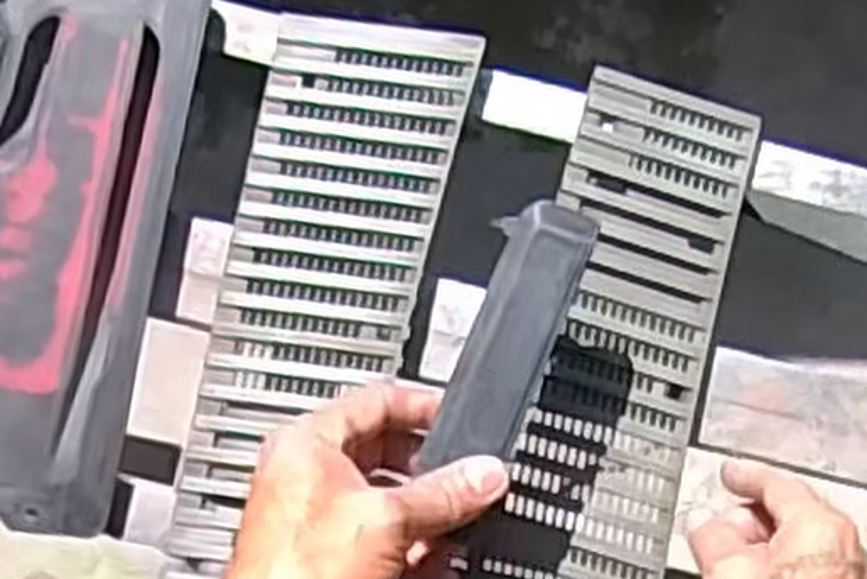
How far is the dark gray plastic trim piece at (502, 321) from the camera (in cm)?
53.3
